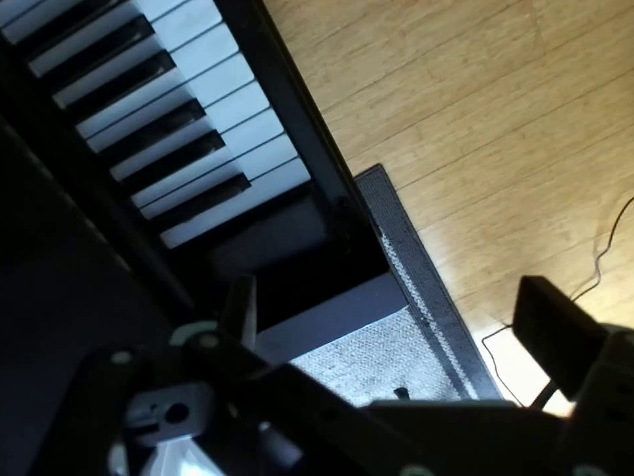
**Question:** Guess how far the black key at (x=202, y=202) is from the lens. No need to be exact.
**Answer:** about 42cm

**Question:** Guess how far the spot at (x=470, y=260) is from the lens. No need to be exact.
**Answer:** about 141cm

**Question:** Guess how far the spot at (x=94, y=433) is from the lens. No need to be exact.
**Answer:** about 8cm

